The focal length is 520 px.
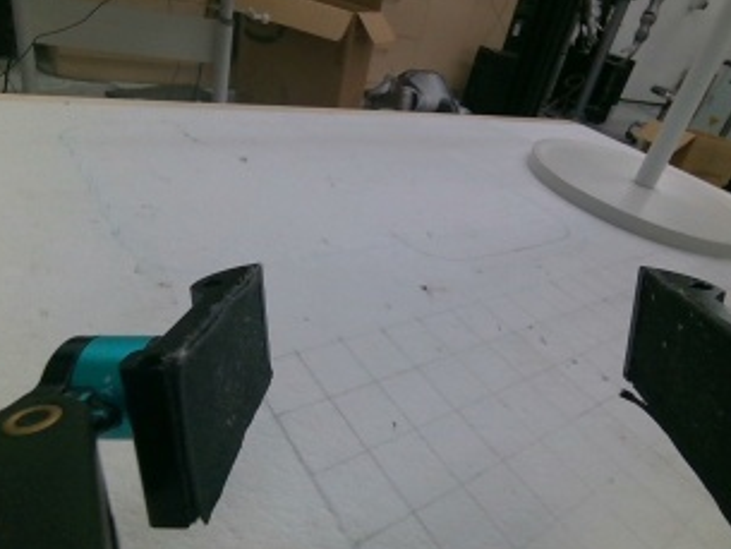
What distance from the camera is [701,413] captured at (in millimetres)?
78

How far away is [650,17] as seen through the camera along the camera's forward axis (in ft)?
10.988

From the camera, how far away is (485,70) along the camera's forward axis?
2.903 meters

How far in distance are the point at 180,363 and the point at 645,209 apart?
416 mm

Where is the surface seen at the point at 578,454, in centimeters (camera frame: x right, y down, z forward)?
(7.4, 6.2, 17.5)

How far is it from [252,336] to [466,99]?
3.187 m

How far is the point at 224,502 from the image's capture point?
134mm

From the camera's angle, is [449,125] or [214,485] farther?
[449,125]

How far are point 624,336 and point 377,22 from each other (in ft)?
7.273

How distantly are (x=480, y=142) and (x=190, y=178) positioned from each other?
32.6 cm

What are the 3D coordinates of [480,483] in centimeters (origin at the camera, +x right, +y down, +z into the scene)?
(3.5, 6.4, 15.6)

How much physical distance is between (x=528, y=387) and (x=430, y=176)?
23.0 cm

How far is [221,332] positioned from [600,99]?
4022 mm

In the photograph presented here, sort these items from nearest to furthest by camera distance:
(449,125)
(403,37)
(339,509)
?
(339,509) < (449,125) < (403,37)

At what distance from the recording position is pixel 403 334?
0.699 feet

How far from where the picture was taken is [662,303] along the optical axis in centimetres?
8.9

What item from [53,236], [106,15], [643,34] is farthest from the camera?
[643,34]

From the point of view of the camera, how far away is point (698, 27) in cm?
362.4

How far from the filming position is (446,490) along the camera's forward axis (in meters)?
0.152

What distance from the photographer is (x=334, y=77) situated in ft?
7.300

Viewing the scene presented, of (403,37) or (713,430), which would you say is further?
(403,37)

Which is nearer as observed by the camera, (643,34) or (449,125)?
(449,125)

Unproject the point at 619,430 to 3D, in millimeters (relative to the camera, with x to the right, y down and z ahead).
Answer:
(96, 59, 191)
